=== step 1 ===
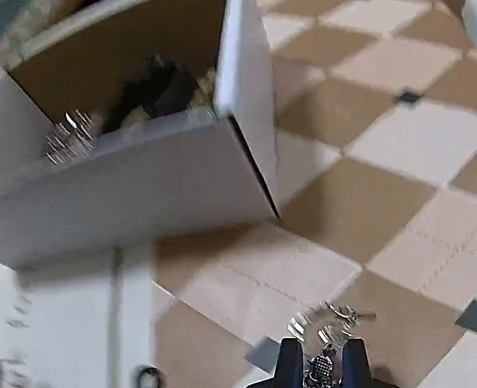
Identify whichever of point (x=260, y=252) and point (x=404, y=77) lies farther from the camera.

point (x=404, y=77)

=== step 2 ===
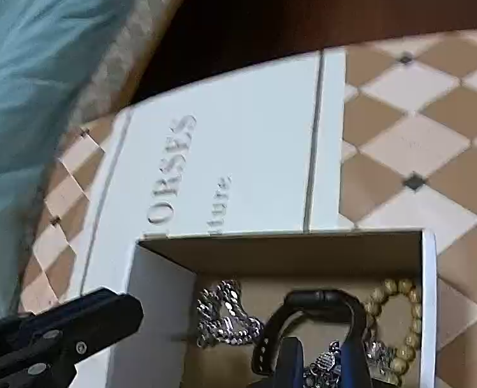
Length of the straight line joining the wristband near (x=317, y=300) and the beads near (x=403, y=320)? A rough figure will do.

about 5cm

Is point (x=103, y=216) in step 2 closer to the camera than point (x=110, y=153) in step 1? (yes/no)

no

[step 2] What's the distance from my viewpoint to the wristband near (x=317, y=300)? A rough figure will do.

about 21cm

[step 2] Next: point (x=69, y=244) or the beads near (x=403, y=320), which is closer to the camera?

the beads near (x=403, y=320)

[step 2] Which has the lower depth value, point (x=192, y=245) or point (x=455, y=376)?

point (x=455, y=376)

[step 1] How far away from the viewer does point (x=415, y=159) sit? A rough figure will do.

about 17cm

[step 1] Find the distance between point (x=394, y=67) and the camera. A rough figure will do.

about 20cm

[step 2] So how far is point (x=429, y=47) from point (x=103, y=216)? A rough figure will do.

about 34cm

